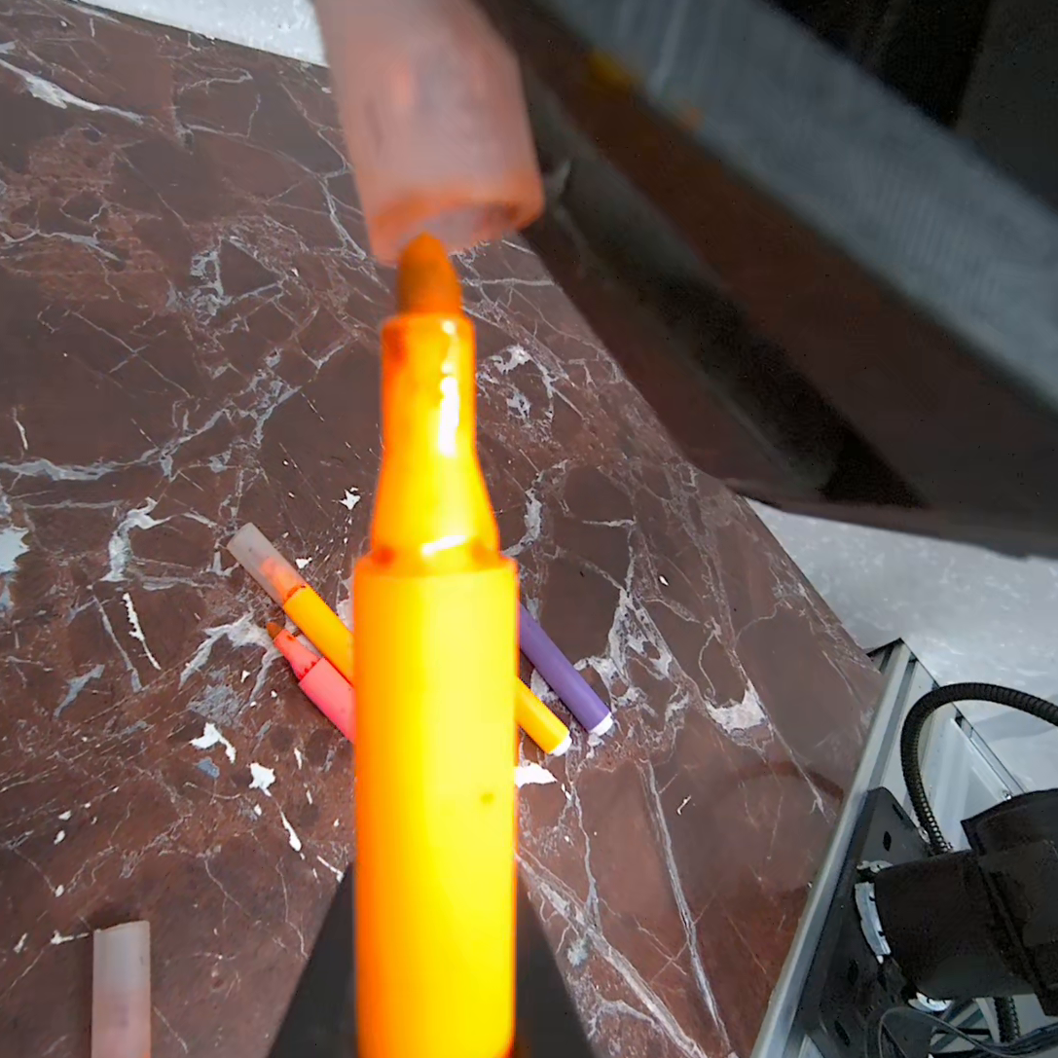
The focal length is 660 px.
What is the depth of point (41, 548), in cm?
25.1
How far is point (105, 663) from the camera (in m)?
0.242
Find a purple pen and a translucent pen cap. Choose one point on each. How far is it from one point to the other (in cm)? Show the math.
Purple pen: pixel (586, 704), depth: about 34.3 cm
Translucent pen cap: pixel (255, 554), depth: about 28.7 cm
Offset in the image plane: about 17.5 cm
Depth offset = 34.3 - 28.7 = 5.6 cm
Total distance = sqrt(offset in the image plane^2 + depth offset^2) = sqrt(17.5^2 + 5.6^2) = 18.4 cm
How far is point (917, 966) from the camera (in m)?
0.351
